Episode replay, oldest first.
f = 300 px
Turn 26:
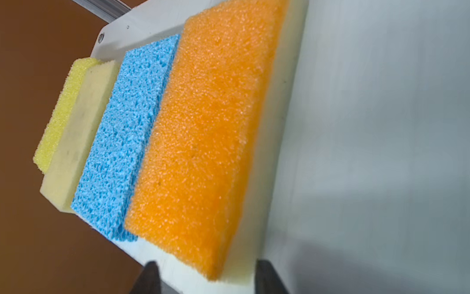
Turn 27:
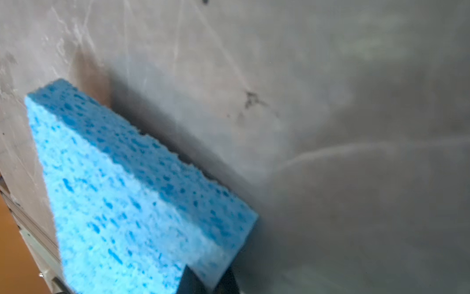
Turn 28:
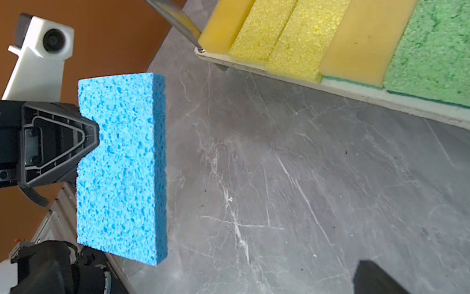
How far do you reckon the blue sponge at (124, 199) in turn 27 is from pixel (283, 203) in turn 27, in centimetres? 4.4 cm.
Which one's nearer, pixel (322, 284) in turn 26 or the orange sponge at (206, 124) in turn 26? Pixel (322, 284) in turn 26.
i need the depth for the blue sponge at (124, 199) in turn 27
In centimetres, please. 8.3 cm.
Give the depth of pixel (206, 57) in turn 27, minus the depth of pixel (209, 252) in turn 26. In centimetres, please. -4.4 cm.
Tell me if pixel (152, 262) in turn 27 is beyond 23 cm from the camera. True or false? False.
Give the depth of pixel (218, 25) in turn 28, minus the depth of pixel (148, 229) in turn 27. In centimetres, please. 38.0 cm.
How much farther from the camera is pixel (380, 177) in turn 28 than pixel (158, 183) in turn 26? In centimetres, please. 21.8 cm.
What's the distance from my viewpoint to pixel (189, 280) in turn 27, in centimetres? 8.6 cm.
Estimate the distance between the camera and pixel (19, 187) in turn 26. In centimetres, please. 56.0 cm.
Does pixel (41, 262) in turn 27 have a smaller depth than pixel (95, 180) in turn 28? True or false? False.
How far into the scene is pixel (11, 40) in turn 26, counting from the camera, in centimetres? 51.9 cm.
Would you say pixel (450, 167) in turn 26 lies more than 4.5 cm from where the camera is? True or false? True.
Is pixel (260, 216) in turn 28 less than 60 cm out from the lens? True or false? True.
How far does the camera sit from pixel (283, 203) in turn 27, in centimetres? 7.3 cm.
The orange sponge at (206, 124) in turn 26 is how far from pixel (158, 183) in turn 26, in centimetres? 3.6 cm.
